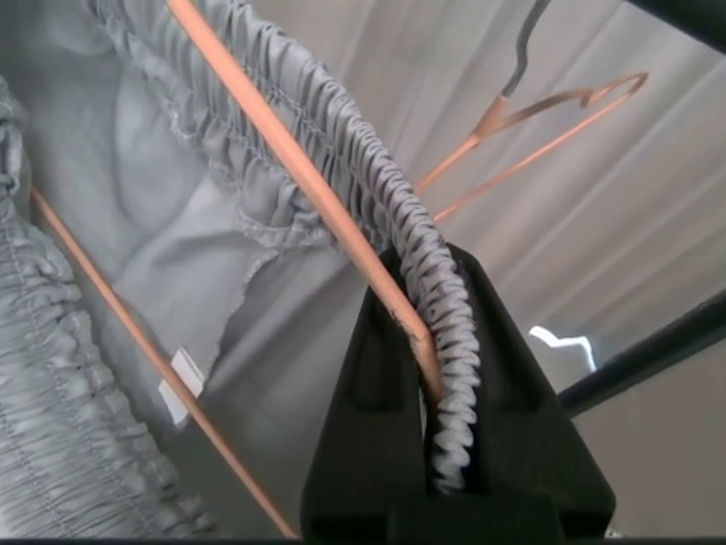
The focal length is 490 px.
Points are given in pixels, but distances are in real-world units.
[request] How much is the distance from the point at x=584, y=320 to the point at x=699, y=171?
[reply] They're about 59.2 centimetres apart.
[request] What margin of depth does the point at x=584, y=320 have over the point at x=661, y=507?
[reply] That's about 29.1 centimetres.
[request] The point at x=699, y=171 vs the point at x=492, y=76: is the first one nearer the camera?
[reply] no
[request] Given 200 centimetres, is the point at x=642, y=279 nearer the camera than that?
[reply] yes
[request] From where this photo was taken, how far away is the point at x=710, y=365?
[reply] That's 115.1 centimetres.
[request] In the actual world, the point at x=661, y=507 is how far from the point at x=477, y=238?
[reply] Best guess: 81.1 centimetres.
